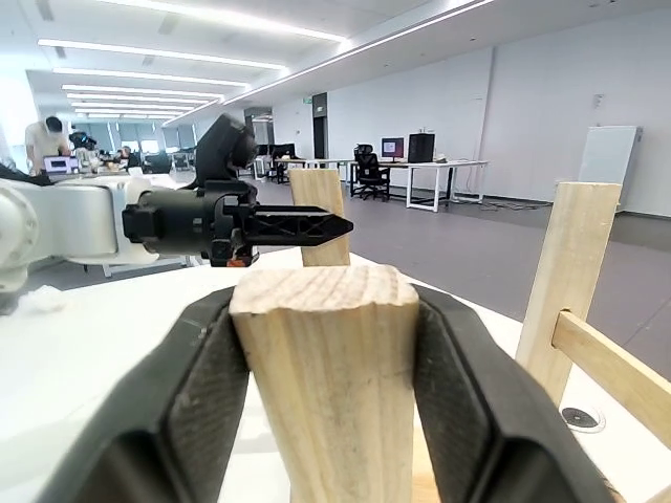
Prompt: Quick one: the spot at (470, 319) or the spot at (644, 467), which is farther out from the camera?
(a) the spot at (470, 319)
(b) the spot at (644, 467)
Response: b

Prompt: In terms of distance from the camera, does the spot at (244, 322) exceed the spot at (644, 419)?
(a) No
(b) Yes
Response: a

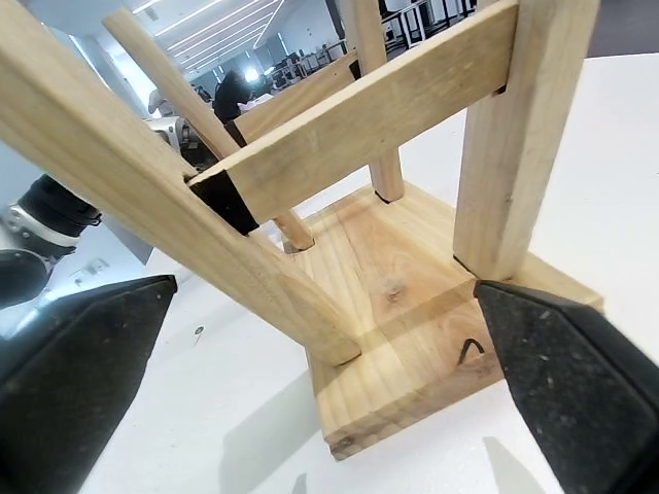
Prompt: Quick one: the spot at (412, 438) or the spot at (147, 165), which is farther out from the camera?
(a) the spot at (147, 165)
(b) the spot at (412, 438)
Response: b

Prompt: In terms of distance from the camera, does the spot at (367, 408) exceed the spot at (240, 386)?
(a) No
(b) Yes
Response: a

